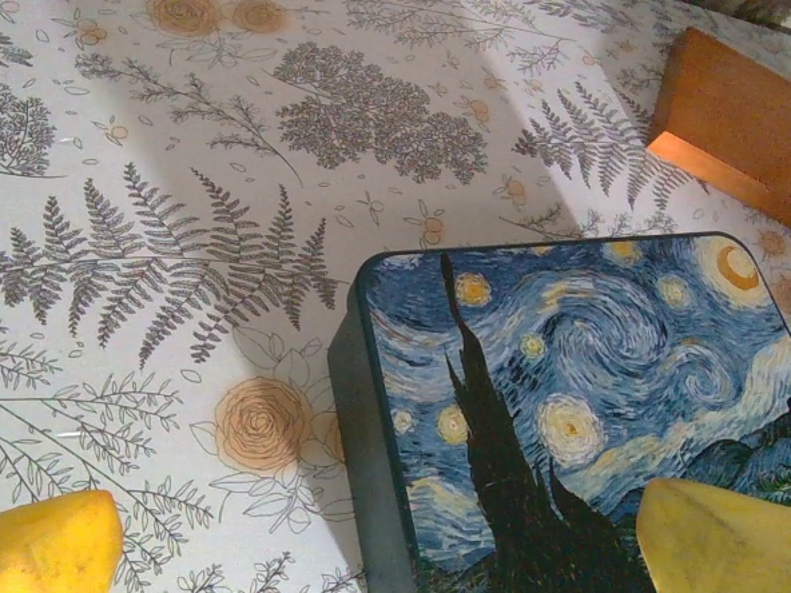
(1) What forward advance puts the fingertips level with the orange wooden block at pixel (720, 126) (inches)? Number only.
Solution: 11.6
(2) which direction should the robot hand go, and how much, to face the orange wooden block at pixel (720, 126) straight on
Answer in inches. Number only. Count right and up as positive.
Solution: [9.1, 1.5]
